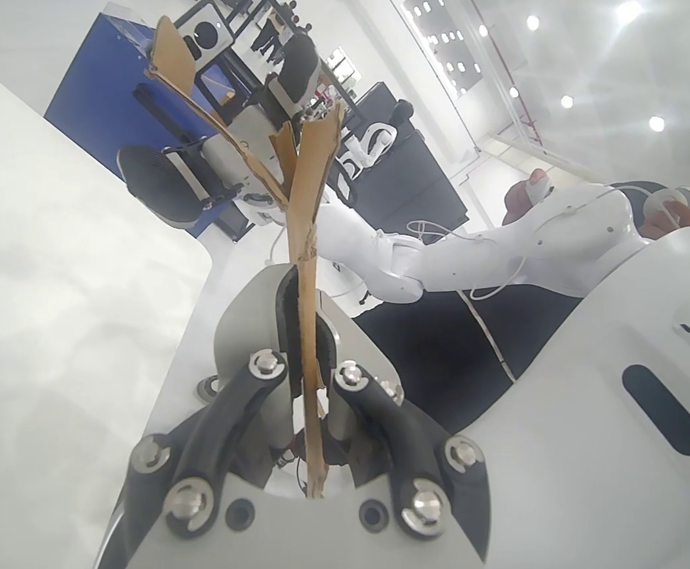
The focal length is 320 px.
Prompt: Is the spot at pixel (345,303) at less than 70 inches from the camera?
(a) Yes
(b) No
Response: (b) No

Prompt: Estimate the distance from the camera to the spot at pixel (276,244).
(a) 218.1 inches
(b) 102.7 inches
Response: (b) 102.7 inches

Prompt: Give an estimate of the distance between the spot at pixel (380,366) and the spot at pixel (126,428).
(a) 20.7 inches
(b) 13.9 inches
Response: (b) 13.9 inches

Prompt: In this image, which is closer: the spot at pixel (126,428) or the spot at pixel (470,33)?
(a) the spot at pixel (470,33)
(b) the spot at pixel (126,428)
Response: (b) the spot at pixel (126,428)

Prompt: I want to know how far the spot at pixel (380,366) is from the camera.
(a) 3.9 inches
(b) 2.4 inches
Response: (a) 3.9 inches

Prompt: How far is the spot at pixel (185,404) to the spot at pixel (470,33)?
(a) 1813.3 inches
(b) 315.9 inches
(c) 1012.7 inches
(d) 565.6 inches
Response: (b) 315.9 inches

